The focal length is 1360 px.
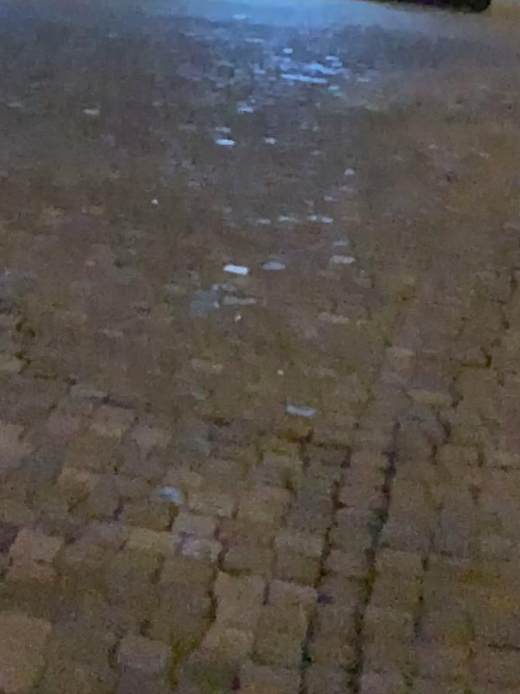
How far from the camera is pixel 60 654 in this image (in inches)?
91.8

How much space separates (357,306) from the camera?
421 cm

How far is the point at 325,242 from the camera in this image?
4828 mm

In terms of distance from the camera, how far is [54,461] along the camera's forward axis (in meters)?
3.00

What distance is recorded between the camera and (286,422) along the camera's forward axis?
333cm

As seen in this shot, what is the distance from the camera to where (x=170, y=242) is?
462 centimetres

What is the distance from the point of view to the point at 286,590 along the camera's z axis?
2.60 metres

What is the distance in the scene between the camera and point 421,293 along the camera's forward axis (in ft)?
14.4

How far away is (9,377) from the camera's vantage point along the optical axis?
11.2 feet
